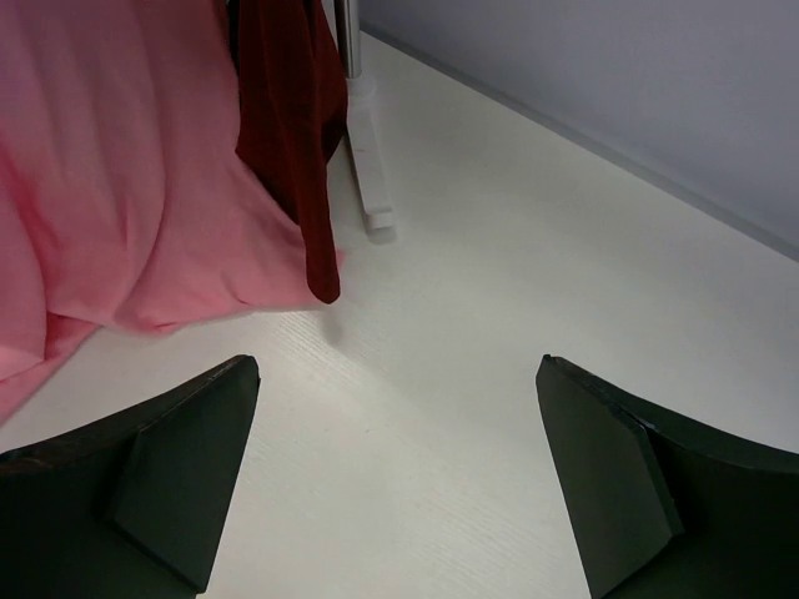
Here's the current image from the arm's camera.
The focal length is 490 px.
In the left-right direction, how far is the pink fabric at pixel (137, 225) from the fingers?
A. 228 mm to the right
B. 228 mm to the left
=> B.
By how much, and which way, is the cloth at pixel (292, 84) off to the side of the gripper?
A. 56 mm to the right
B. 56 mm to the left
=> B.
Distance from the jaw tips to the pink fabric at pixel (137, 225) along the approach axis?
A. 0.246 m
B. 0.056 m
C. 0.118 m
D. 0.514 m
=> A.
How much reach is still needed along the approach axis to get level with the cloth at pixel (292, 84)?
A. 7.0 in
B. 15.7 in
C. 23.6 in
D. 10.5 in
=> A.
